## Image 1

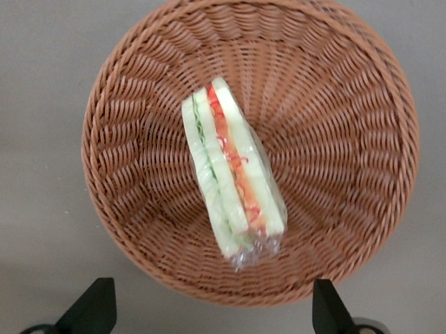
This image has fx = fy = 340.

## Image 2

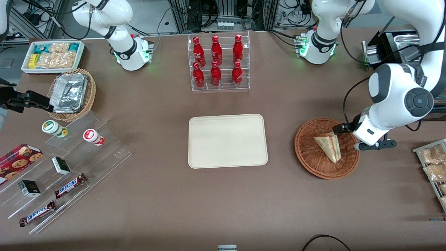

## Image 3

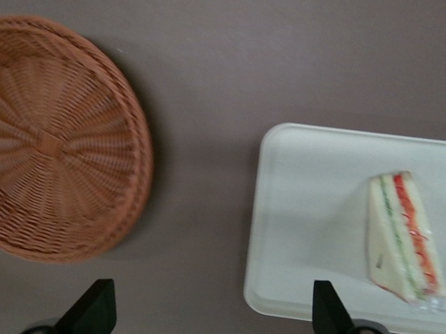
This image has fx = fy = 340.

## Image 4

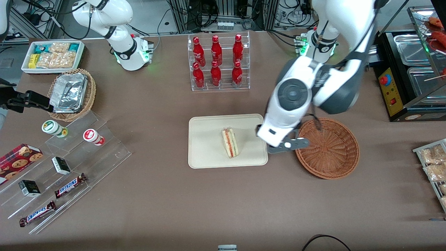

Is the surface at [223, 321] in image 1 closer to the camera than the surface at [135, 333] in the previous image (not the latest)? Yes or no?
Yes
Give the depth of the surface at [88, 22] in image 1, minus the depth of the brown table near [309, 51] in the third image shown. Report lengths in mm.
-63 millimeters
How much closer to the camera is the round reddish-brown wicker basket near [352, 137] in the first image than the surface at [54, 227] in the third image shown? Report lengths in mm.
144 millimeters
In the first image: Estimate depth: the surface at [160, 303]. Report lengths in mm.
403 millimeters
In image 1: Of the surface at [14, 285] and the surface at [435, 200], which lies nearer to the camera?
The surface at [435, 200]
